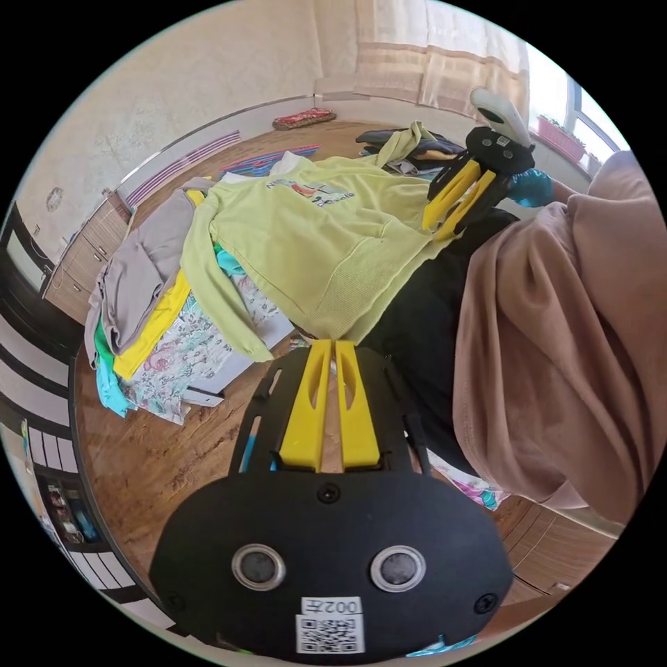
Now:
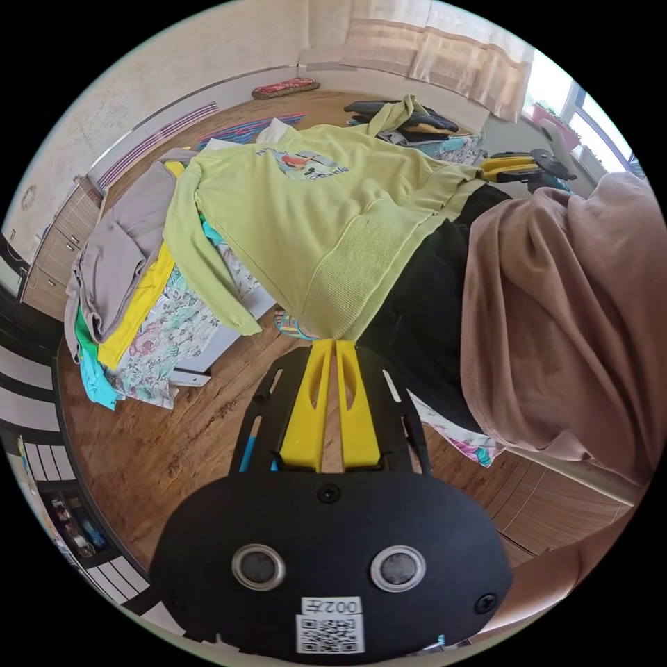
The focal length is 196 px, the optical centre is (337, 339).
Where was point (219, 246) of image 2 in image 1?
[233, 276]
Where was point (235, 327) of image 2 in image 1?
[248, 354]
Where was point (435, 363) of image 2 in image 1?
[426, 406]
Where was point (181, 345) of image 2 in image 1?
[195, 366]
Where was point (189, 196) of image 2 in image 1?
[204, 228]
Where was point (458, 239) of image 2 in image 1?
[457, 275]
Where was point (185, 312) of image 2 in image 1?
[200, 335]
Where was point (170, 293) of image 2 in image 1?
[186, 317]
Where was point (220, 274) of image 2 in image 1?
[234, 304]
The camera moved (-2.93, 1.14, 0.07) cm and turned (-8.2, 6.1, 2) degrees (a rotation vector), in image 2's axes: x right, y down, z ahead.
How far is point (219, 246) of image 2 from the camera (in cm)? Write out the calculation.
Match in image 1: (233, 276)
Lens distortion: too large to triangulate
Depth ≈ 32.4 cm
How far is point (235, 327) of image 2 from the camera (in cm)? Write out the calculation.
Match in image 1: (248, 354)
Lens distortion: too large to triangulate
Depth ≈ 49.8 cm
